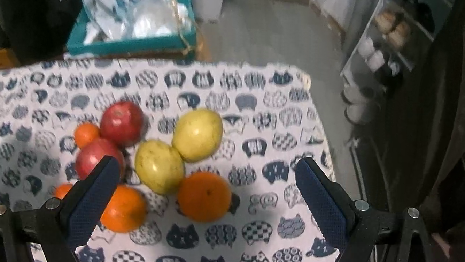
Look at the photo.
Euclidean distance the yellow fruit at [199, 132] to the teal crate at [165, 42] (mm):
314
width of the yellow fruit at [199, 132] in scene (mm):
64
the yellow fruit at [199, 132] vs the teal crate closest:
yellow fruit
